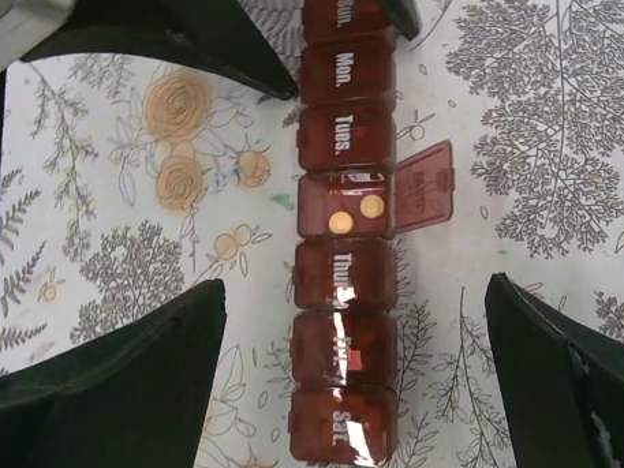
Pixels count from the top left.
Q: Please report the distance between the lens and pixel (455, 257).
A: 0.217 m from the camera.
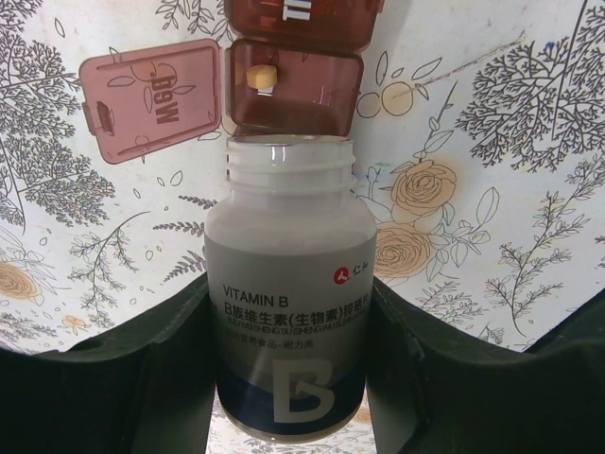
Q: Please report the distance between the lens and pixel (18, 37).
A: 0.127 m from the camera.
